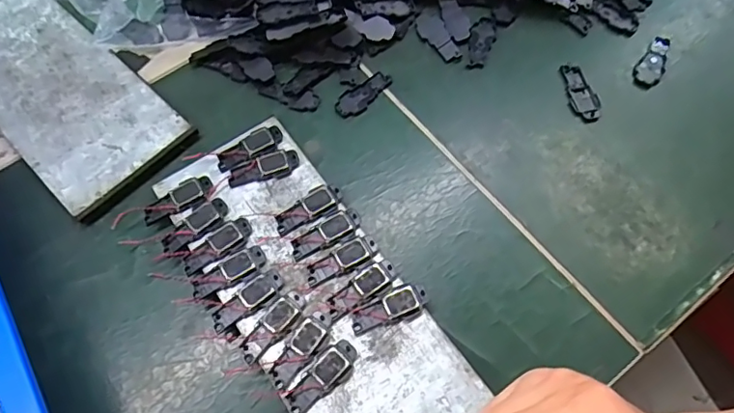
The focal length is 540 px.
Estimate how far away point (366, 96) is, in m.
0.33
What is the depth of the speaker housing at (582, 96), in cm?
32.5
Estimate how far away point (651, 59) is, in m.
0.33
